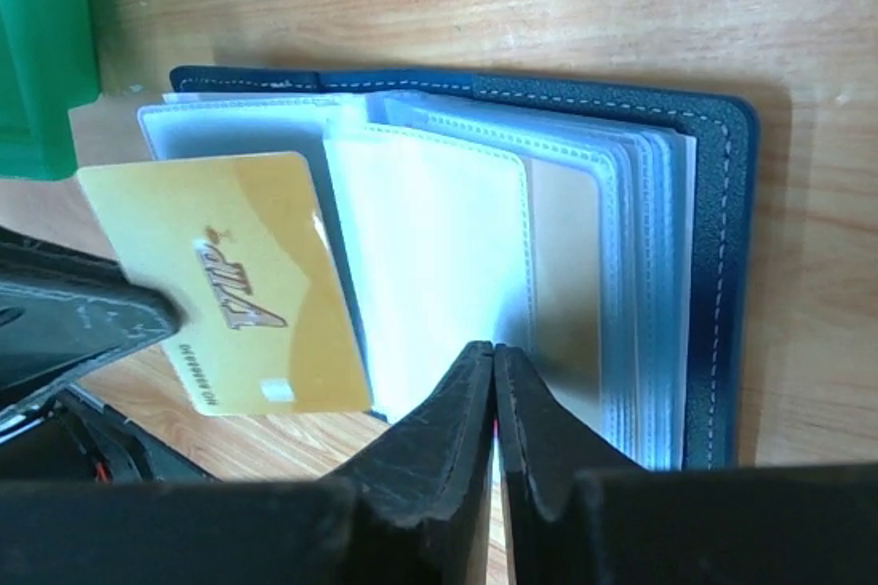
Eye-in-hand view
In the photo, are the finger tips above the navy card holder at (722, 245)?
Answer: no
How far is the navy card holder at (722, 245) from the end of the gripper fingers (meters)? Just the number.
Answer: 0.060
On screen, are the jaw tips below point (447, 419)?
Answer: no
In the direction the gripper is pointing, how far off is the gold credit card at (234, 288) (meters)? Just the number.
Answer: 0.027
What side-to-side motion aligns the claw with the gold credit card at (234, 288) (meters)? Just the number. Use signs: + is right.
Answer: -0.063
